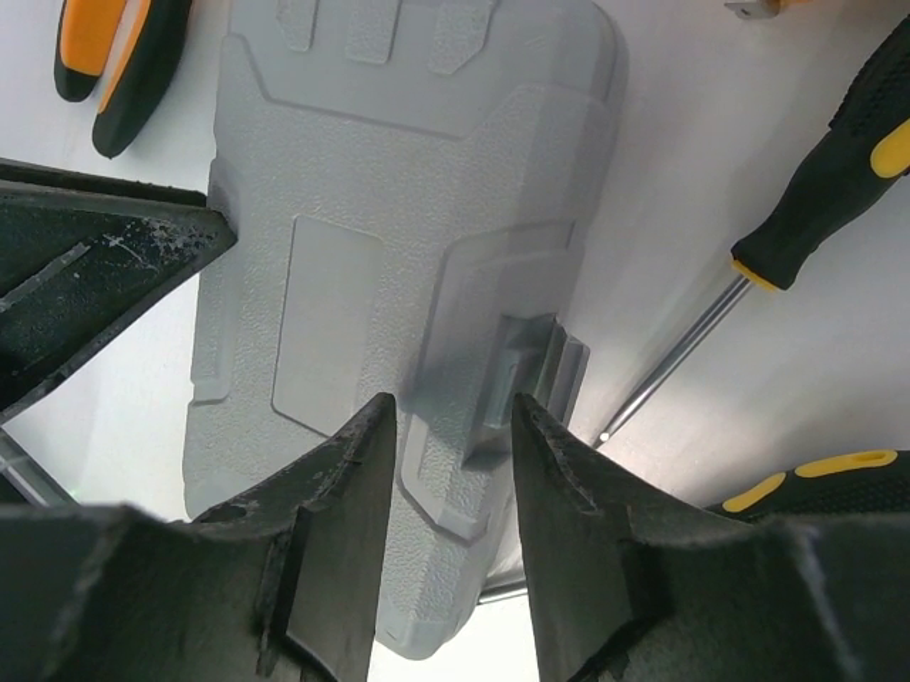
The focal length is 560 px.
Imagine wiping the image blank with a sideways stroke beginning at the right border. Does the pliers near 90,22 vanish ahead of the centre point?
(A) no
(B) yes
(A)
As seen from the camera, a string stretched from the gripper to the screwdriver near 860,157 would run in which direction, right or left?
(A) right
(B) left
(A)
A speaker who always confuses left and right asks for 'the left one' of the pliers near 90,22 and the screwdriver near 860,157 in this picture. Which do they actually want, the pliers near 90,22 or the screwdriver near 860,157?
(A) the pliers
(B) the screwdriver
(B)
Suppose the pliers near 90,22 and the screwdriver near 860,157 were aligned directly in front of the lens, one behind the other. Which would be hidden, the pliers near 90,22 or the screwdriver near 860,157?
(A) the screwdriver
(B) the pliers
(B)
